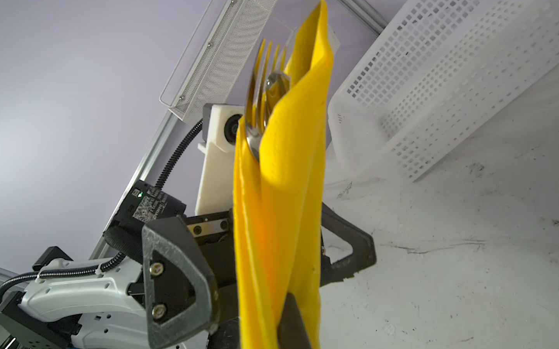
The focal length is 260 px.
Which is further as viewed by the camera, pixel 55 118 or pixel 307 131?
pixel 55 118

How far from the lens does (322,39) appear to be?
0.275 feet

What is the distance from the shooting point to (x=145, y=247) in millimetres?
152

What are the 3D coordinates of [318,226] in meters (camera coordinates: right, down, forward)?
(0.013, 0.016, 0.089)

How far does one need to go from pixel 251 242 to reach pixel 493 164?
36.7 centimetres

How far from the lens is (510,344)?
0.805 feet

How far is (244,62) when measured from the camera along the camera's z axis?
549mm

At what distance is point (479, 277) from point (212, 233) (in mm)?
282

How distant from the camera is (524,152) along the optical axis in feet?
0.98

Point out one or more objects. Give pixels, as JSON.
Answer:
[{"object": "spoon bowl", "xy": [272, 88]}, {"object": "white perforated basket", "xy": [468, 53]}]

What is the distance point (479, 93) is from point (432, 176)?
12.5 centimetres

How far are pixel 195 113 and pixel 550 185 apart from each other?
0.52 m

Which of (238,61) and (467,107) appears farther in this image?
(238,61)

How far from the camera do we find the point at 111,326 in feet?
1.31

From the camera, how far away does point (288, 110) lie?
75mm

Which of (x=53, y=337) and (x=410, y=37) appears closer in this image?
(x=53, y=337)

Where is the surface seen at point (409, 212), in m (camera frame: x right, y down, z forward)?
(0.192, 0.052, 0.397)

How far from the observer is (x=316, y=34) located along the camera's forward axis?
0.288 ft
